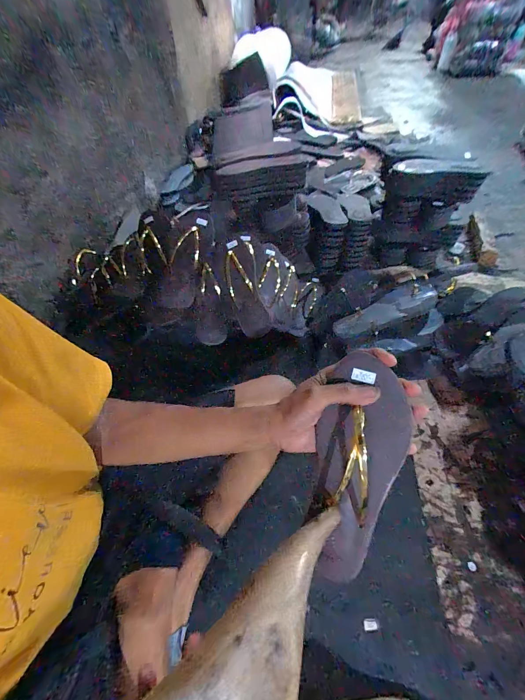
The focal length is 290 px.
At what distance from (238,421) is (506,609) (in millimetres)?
496

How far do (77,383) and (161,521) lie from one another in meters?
0.239

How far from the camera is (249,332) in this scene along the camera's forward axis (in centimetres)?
66.6

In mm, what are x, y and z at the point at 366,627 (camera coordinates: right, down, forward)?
(149, 397, 422)

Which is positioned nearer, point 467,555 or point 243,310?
point 467,555

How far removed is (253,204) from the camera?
873 millimetres

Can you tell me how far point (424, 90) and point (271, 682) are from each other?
116.94 inches

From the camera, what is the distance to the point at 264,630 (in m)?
0.234

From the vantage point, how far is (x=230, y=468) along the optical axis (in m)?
0.484

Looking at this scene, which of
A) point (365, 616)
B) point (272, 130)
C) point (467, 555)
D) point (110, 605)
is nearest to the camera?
point (110, 605)

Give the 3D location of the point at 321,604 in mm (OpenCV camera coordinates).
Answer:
(86, 372, 431)

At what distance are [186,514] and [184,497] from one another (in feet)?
0.082

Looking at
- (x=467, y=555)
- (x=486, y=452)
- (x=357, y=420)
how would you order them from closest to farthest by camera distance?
(x=357, y=420) < (x=467, y=555) < (x=486, y=452)

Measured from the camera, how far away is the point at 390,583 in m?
0.457

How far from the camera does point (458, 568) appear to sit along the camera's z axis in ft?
1.539

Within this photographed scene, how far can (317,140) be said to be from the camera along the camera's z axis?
4.791 ft

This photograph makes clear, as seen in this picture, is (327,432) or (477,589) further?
(477,589)

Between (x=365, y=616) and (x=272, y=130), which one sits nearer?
(x=365, y=616)

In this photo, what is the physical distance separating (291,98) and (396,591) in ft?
5.847

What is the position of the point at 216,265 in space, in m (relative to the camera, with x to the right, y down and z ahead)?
(-0.106, -0.194, 0.675)

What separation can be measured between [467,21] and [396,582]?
2.886 m

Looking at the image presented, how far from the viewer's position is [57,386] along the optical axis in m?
0.284

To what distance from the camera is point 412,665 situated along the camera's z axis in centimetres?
39.9
